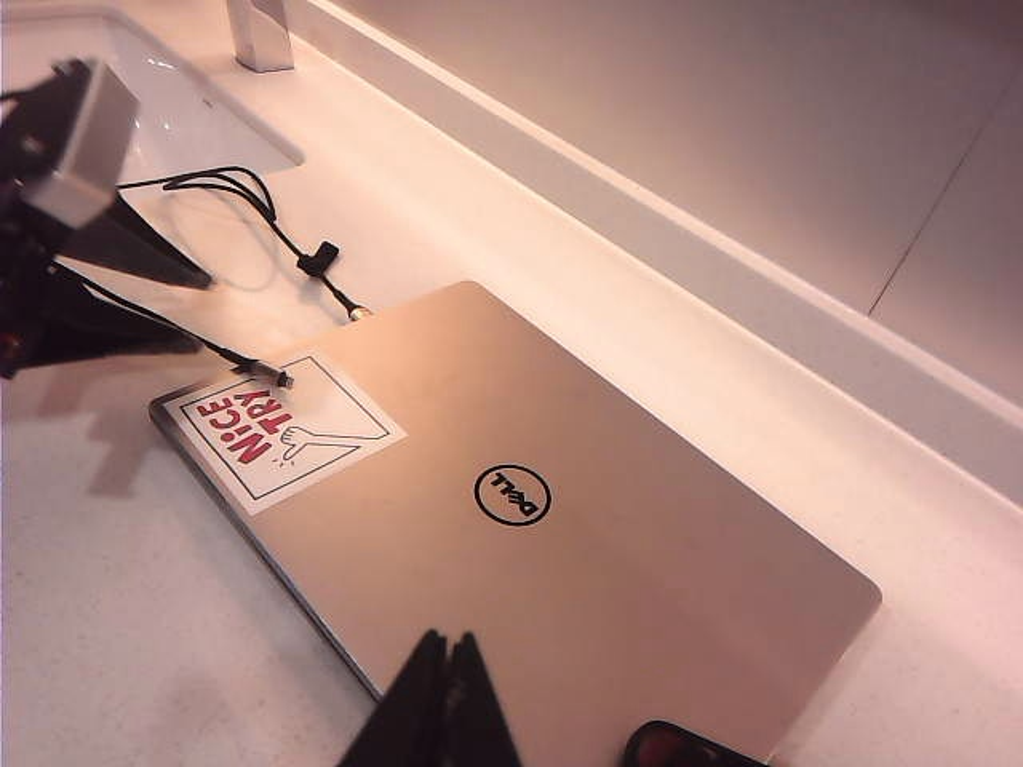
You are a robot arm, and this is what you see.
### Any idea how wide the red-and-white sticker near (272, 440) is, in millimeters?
87 mm

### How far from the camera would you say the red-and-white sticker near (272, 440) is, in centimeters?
37.6 cm

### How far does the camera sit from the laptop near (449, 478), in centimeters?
37.7 cm

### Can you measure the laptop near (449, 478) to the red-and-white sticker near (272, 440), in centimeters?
9.3 cm

